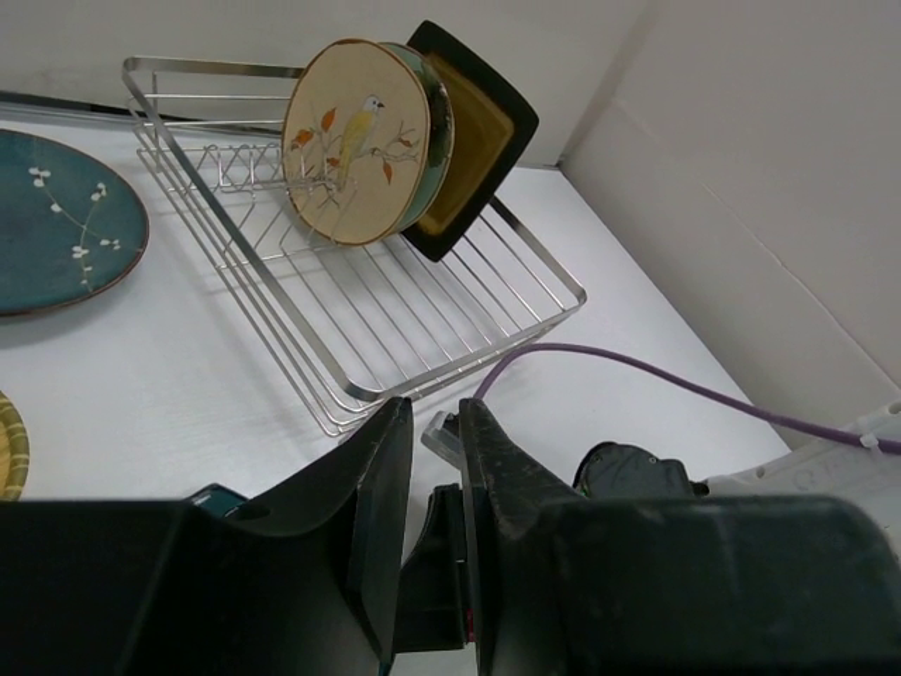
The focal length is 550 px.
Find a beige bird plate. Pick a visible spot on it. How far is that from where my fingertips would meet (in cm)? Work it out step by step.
Where the fingertips would meet: at (432, 406), depth ~ 14.9 cm
Beige bird plate: at (355, 137), depth ~ 54.9 cm
Forward = object depth - fingertip depth = 54.9 - 14.9 = 40.0 cm
Right of the fingertips ~ -9.3 cm
Down from the fingertips ~ -22.5 cm
Distance = sqrt(forward**2 + right**2 + down**2) = sqrt(40.0**2 + (-9.3)**2 + (-22.5)**2) = 46.8 cm
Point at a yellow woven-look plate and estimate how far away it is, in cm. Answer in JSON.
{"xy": [14, 440], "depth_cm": 33.8}
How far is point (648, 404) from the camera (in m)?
0.68
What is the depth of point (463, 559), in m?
0.36
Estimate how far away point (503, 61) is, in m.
0.82
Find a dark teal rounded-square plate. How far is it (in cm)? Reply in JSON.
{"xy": [73, 221], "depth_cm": 47.2}
